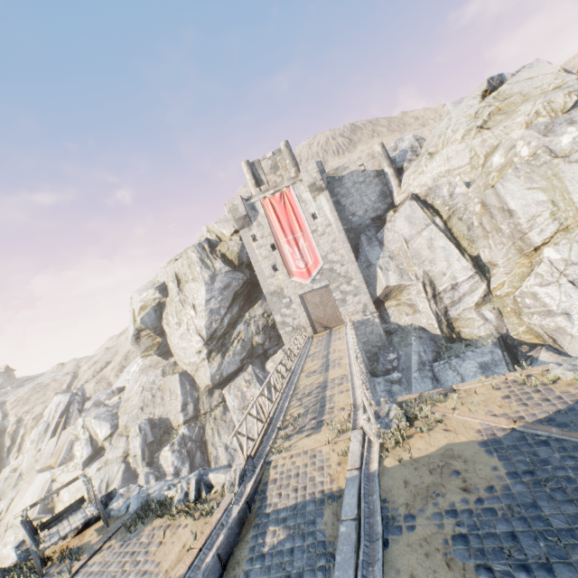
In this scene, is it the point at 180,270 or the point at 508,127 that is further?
the point at 180,270

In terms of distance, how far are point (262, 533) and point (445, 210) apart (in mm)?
25049

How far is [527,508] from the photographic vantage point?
4.85 metres

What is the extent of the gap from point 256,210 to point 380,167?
1272cm

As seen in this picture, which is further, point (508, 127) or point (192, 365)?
point (192, 365)

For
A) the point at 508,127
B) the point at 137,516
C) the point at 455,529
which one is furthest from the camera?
the point at 508,127

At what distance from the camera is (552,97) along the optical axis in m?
18.8

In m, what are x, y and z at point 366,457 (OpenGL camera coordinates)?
(2.01, -4.39, -7.54)

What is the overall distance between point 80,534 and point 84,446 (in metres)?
24.9

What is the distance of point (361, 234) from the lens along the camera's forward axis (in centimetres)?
2867

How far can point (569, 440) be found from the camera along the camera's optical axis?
5785 millimetres

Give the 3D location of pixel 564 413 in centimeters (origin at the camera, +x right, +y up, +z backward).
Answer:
(620, -280, -652)

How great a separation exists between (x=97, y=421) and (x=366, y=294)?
30181 mm

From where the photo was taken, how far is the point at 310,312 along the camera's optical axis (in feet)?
89.2

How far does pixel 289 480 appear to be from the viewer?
8172 mm

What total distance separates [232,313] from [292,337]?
21.1 ft

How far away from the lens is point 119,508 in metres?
9.93

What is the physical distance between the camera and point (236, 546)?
6.97m

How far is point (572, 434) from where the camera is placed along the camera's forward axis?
5836mm

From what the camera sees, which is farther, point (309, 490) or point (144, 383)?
point (144, 383)

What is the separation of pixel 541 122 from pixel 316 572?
2510 centimetres

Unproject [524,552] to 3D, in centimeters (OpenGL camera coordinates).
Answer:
(347, -389, -427)

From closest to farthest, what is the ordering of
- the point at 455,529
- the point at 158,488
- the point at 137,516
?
the point at 455,529 → the point at 137,516 → the point at 158,488
